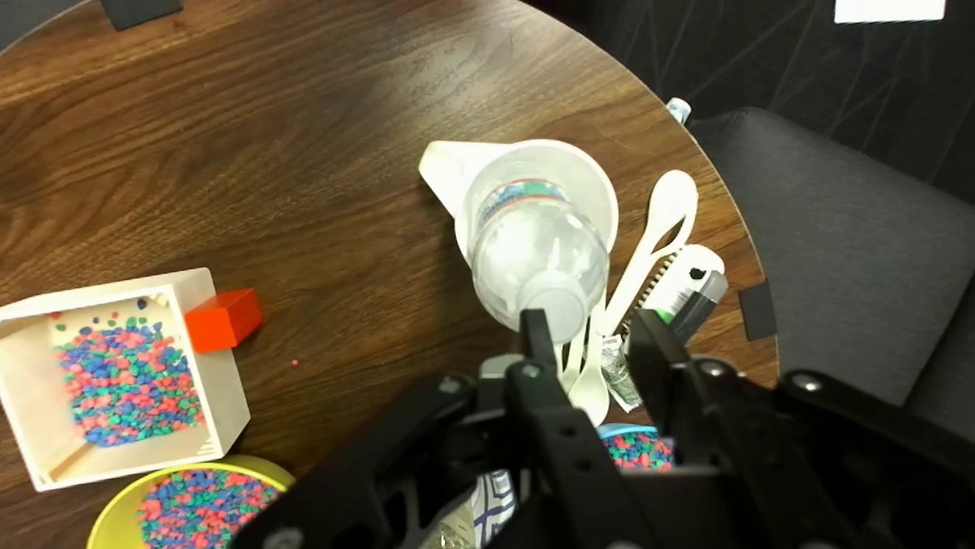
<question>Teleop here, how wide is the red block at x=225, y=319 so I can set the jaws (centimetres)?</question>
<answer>5.8 cm.</answer>
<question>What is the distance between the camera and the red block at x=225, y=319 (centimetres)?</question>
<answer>38.9 cm.</answer>
